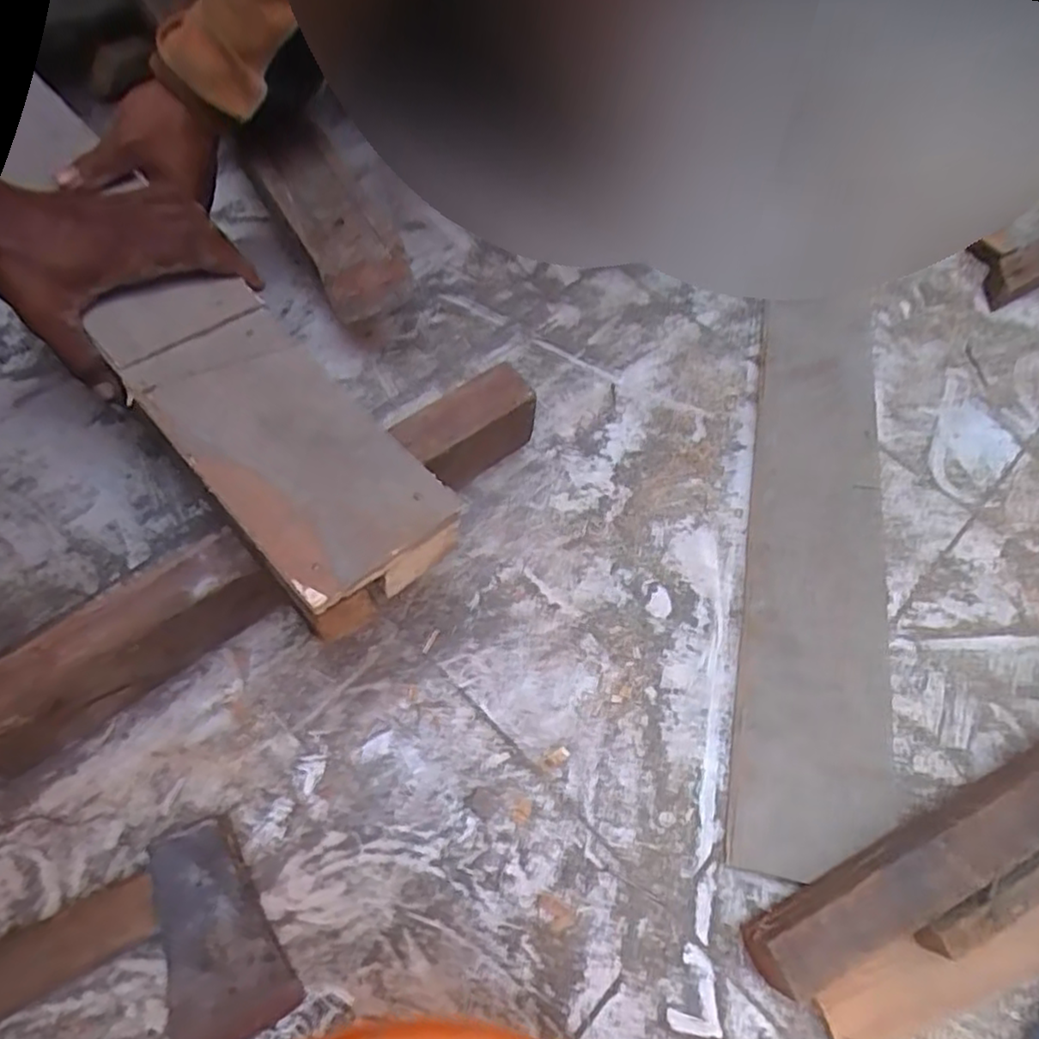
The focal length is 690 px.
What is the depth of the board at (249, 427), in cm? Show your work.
Opposite edges: (143, 288), (397, 594)
Actual size ≈ 24.2 cm
Size in the image = √((397 - 143)² + (594 - 288)²) = 398 px
Depth = focal length · actual size / size in the image = 690 · 24.2 / 398 = 42.0 cm
